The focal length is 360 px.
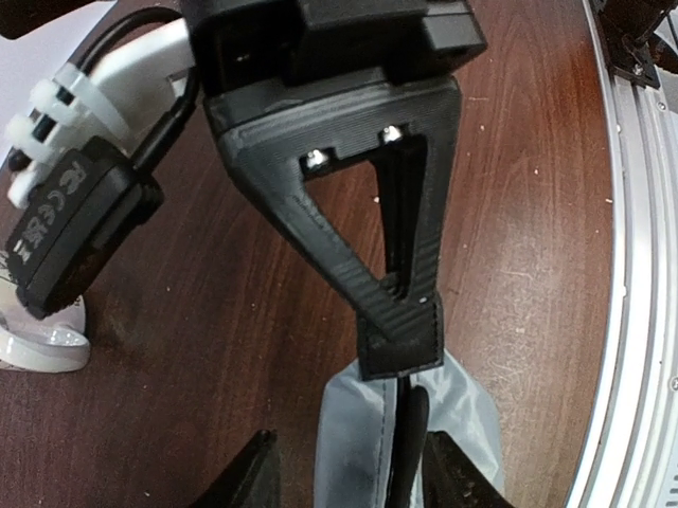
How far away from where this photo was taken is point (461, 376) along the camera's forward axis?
0.125m

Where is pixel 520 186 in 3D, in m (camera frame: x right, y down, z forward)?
(0.128, -0.058, 0.241)

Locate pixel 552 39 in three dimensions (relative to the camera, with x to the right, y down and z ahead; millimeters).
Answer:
(217, -240, 285)

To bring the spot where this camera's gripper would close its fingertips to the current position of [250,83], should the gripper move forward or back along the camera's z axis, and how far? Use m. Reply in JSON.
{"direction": "back", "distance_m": 0.017}

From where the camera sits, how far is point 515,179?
0.798 ft

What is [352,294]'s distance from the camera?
0.327ft

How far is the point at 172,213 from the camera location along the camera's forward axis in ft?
0.854

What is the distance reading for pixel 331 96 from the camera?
0.255ft

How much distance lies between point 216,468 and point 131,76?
0.761 ft

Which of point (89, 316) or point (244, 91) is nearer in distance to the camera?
point (244, 91)

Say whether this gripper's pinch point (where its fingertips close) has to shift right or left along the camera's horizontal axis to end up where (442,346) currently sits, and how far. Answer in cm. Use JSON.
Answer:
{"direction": "right", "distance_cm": 3.2}

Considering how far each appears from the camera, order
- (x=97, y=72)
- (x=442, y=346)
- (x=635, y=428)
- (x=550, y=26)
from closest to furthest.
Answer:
(x=97, y=72) → (x=442, y=346) → (x=635, y=428) → (x=550, y=26)

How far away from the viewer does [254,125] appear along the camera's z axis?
0.243ft

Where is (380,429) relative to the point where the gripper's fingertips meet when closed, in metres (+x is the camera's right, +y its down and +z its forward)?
(0.011, 0.007, 0.027)

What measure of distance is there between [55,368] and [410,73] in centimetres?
24.5

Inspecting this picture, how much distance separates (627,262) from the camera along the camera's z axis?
0.712 feet

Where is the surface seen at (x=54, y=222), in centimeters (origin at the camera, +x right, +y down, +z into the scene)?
(-7.4, -1.0, 6.8)

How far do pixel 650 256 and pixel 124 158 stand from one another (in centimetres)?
33.1

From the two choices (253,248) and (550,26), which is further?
(550,26)

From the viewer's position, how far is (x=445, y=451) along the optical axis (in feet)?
0.254

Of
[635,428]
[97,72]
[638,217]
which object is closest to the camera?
[97,72]

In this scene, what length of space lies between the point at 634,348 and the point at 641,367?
0.054 feet

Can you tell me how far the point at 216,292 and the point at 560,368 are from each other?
9.56 inches

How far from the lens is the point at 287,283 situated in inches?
9.29

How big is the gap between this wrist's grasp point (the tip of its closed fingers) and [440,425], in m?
0.045

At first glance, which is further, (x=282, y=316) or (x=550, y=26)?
(x=550, y=26)

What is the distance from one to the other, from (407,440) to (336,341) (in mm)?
113
